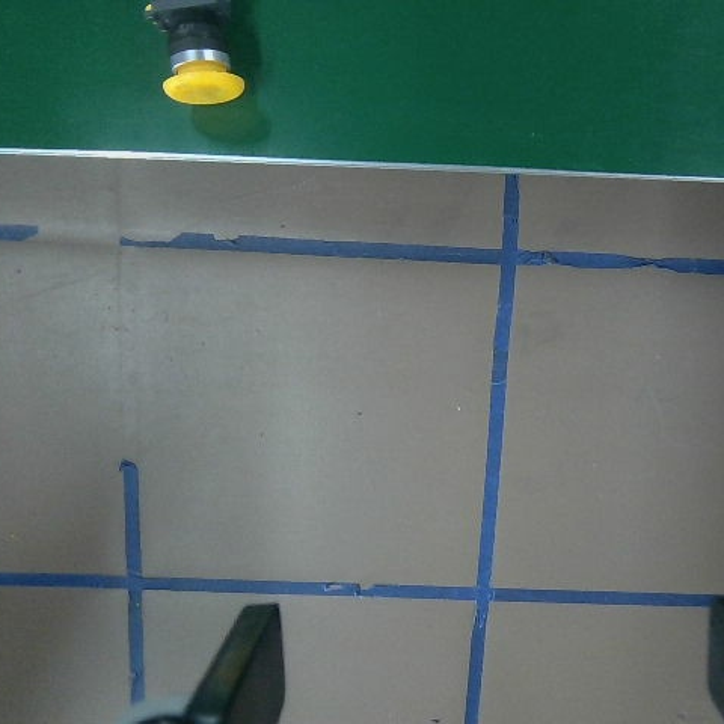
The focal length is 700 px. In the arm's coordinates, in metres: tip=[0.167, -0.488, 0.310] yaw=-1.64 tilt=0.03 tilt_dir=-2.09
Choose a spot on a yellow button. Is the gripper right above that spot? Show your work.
Yellow button: pixel (199, 82)
Where the gripper would land: (443, 389)
Gap right in the image: about -0.119 m
Gap up in the image: about 0.173 m
Image right, in the arm's axes = (cos(yaw), sin(yaw)) = (cos(-1.64), sin(-1.64)) = (-0.069, -0.998)
Image up, in the arm's axes = (-sin(yaw), cos(yaw)) = (0.998, -0.069)
Move = gap right * image right + gap up * image up = -0.119 * (-0.069, -0.998) + 0.173 * (0.998, -0.069) = (0.181, 0.107) m
New position = tip + move = (0.167, -0.488) + (0.181, 0.107) = (0.348, -0.381) m
Distance to move = sqrt(0.181^2 + 0.107^2) = 0.210 m
Lined up (within 0.02 m)? 0.210 >= 0.02, so no
